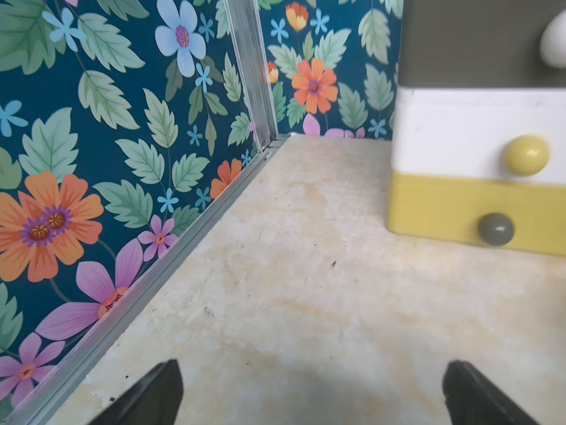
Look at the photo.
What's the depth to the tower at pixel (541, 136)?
~0.182 m
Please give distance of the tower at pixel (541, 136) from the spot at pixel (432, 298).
~0.144 m
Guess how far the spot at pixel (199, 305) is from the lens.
~0.285 m
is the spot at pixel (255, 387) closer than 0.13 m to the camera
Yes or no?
no
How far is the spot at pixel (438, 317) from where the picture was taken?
~0.220 m
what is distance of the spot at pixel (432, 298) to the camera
~0.233 m
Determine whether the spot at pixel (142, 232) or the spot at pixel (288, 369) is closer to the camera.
the spot at pixel (288, 369)
